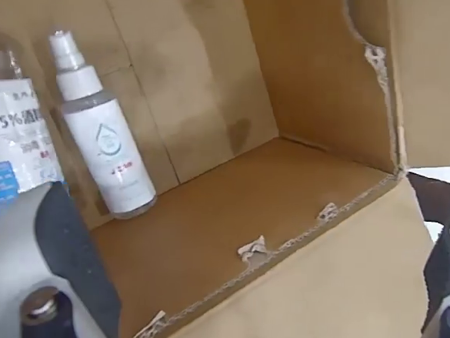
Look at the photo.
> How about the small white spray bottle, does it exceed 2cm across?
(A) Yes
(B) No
A
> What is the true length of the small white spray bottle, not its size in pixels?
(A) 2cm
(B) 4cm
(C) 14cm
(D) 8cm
C
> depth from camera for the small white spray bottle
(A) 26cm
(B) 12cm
A
